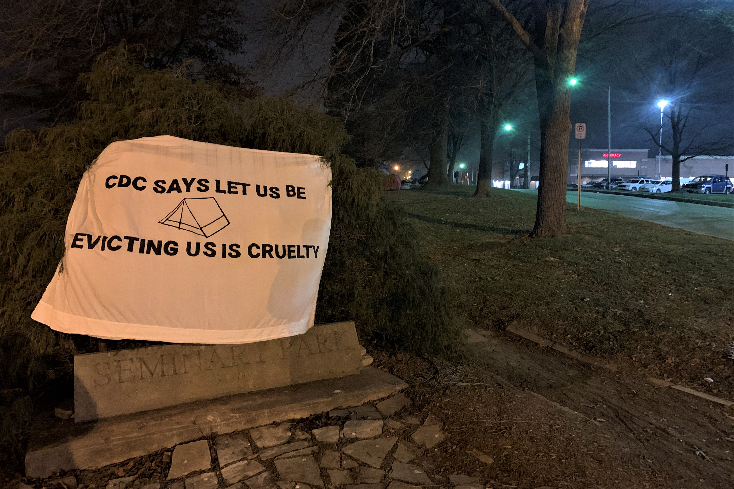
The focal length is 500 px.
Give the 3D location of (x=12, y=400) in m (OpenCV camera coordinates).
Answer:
(-2.59, 1.14, 3.66)

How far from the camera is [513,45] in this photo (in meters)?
15.5

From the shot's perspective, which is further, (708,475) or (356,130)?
(356,130)

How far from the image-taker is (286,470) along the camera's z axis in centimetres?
318

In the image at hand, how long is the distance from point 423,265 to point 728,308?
166 inches

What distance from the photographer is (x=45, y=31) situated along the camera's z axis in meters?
6.80

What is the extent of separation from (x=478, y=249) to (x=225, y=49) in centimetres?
1033

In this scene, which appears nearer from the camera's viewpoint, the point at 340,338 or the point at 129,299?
the point at 129,299

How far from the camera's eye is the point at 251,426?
11.8 ft

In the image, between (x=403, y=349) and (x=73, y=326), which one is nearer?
(x=73, y=326)

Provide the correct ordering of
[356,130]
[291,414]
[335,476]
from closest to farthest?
[335,476], [291,414], [356,130]

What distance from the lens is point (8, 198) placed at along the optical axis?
12.7 feet

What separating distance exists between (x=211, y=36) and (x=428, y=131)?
719 centimetres

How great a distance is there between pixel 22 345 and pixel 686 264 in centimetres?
901

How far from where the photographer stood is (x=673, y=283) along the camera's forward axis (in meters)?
7.34

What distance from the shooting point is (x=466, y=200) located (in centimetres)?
1817

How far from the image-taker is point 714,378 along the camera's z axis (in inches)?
196

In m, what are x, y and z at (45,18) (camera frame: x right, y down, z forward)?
(-4.59, -3.23, 7.15)

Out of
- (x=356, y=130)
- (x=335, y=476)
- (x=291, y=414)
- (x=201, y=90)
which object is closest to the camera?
(x=335, y=476)

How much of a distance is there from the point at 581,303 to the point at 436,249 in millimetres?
3645

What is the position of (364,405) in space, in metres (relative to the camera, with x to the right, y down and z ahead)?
(-0.02, 1.28, 3.98)

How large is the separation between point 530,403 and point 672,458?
1024 millimetres

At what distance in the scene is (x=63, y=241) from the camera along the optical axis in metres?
3.70
